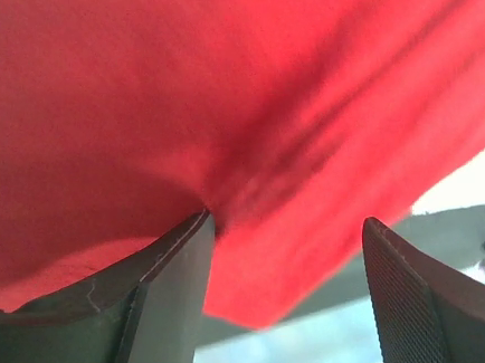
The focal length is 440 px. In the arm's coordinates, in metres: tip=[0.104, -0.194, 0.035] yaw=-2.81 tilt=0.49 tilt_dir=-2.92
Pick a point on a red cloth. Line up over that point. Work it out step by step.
Red cloth: pixel (279, 64)
Going straight down, the gripper lands at: (258, 180)
Error right in the image ≈ 0.010 m
Error up in the image ≈ 0.048 m
Image right, in the arm's axes = (cos(yaw), sin(yaw)) = (cos(-2.81), sin(-2.81)) = (-0.946, -0.326)
Image up, in the arm's axes = (-sin(yaw), cos(yaw)) = (0.326, -0.946)
Move = error right × image right + error up × image up = 0.010 × (-0.946, -0.326) + 0.048 × (0.326, -0.946) = (0.006, -0.049) m
New position = tip + move = (0.104, -0.194) + (0.006, -0.049) = (0.110, -0.243) m
Length of the move = √(0.006² + (-0.049)²) = 0.049 m
Lined up before moving (within 0.02 m)? 0.049 ≥ 0.02, so no
